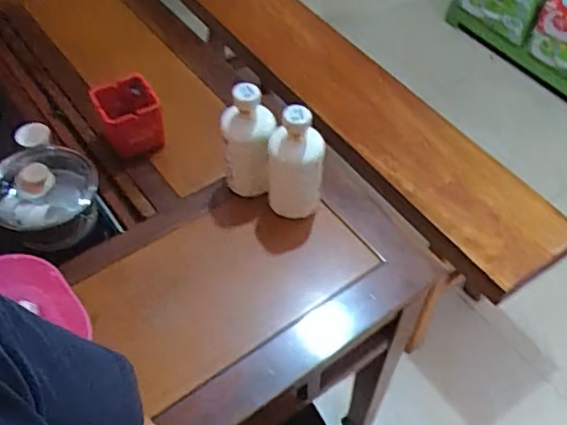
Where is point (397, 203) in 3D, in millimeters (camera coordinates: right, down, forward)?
(279, -23, 1443)

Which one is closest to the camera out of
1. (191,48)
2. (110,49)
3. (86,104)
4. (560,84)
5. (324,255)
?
(324,255)

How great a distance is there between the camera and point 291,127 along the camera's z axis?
2.669ft

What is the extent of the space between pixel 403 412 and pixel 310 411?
48.8 cm

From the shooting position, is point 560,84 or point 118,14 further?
point 560,84

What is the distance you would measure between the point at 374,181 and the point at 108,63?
73.0 cm

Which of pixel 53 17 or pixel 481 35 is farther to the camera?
pixel 481 35

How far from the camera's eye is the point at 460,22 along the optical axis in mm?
2630

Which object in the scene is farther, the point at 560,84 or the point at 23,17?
the point at 560,84

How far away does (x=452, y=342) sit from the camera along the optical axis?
1684 millimetres

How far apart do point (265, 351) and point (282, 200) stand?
0.819 ft

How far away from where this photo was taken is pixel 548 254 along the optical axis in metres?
1.29

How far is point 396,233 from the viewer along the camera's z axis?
0.99 meters

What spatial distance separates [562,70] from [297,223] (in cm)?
177.4

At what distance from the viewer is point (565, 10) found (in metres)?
2.29

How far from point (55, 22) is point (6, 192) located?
0.76 m

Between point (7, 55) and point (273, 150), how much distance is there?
734 millimetres

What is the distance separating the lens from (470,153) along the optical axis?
57.75 inches

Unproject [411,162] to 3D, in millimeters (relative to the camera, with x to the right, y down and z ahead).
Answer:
(327, -128, 1500)

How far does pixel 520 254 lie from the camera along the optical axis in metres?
1.33

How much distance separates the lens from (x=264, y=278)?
0.90 meters

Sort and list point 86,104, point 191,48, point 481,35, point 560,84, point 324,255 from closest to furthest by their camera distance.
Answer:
point 324,255
point 86,104
point 191,48
point 560,84
point 481,35

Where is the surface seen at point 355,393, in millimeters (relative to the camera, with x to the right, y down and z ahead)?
(175, 440, 1432)
